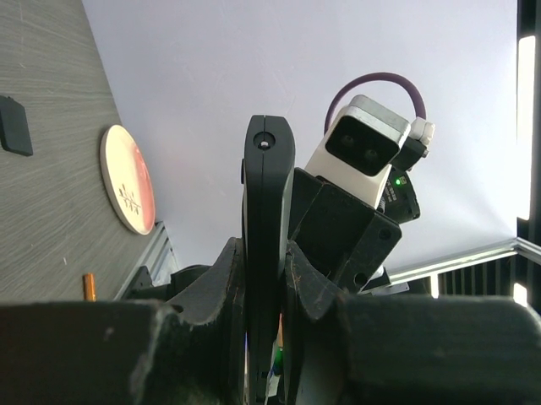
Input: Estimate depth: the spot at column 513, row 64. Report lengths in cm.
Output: 78 centimetres
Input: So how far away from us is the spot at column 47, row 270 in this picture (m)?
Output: 0.34 metres
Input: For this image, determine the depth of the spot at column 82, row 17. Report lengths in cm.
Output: 60 centimetres
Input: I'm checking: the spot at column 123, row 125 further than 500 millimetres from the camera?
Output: yep
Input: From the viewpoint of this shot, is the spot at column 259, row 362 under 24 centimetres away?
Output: yep
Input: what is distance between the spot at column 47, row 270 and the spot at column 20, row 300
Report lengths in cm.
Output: 5 centimetres
